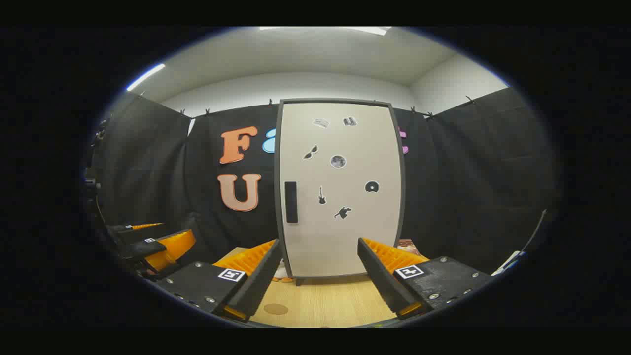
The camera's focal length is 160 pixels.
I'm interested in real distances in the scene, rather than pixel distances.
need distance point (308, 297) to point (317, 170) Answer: Approximately 58.0 cm
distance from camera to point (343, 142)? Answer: Approximately 42.1 cm
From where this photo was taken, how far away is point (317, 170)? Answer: Approximately 41.8 cm
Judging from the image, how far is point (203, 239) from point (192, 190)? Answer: Approximately 41.9 cm
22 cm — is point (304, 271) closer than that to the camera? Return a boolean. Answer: False
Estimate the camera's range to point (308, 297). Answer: Approximately 48.0 cm
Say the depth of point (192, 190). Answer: Approximately 88.5 cm
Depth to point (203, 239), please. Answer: Approximately 87.3 cm
